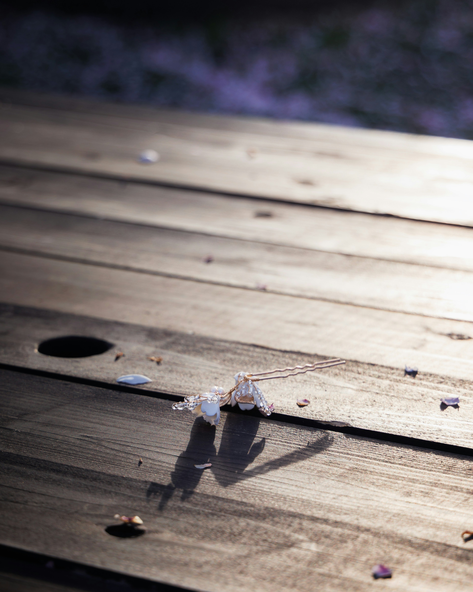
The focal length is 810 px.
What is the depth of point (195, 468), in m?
0.378
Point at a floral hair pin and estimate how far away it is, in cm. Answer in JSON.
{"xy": [243, 392], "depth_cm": 40.6}
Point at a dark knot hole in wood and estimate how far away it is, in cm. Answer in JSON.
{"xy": [74, 347], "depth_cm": 46.9}
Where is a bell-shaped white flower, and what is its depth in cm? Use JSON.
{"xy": [210, 406], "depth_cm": 39.8}
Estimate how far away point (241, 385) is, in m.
0.407
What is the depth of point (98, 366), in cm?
43.9
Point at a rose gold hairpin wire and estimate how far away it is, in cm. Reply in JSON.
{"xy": [301, 368], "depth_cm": 43.0}
